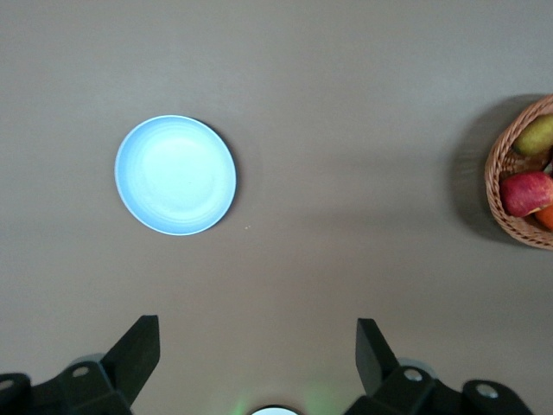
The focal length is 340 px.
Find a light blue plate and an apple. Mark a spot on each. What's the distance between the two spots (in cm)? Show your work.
Light blue plate: at (175, 170), depth: about 56.2 cm
Apple: at (524, 192), depth: about 48.9 cm
Gap in the image plane: about 53.8 cm
Depth gap = 56.2 - 48.9 = 7.3 cm
Distance = sqrt(gap in the image plane^2 + depth gap^2) = sqrt(53.8^2 + 7.3^2) = 54.3 cm
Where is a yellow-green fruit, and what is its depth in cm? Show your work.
Location: (534, 140)
Opposite edges: (532, 121), (532, 155)
Size in the image = 155 - 121 = 34 px
Physical size: about 4.9 cm
Depth = focal length * physical size / size in the image = 340 * 4.9 / 34 = 49.0 cm
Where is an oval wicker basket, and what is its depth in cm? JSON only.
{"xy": [529, 231], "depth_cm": 53.2}
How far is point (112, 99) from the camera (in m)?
0.54
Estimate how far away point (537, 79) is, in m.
0.52
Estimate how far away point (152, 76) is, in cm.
53.1
